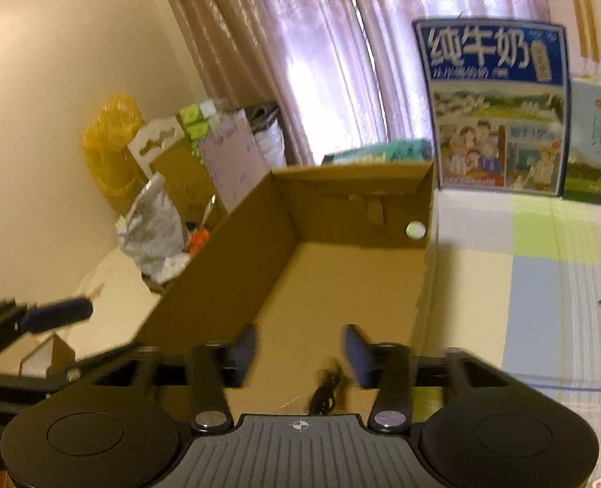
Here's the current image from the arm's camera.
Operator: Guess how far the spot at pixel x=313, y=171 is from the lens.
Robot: 369 millimetres
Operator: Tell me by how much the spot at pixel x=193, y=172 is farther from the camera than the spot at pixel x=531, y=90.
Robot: 742 millimetres
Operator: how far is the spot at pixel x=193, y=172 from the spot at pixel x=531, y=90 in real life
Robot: 1023 millimetres
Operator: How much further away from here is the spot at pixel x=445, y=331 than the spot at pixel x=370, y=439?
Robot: 237 millimetres
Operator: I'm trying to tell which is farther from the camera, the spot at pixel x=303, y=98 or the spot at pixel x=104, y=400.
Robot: The spot at pixel x=303, y=98
